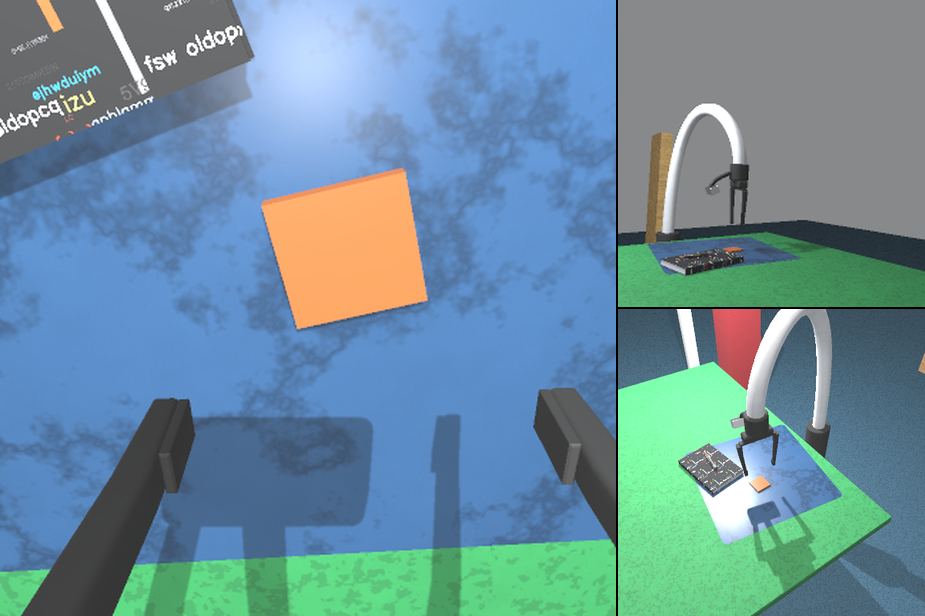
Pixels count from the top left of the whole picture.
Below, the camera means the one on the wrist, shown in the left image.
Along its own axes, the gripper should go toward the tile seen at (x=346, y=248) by 1 mm left and 12 mm up.
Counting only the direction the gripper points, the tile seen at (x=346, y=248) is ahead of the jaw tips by 73 mm.
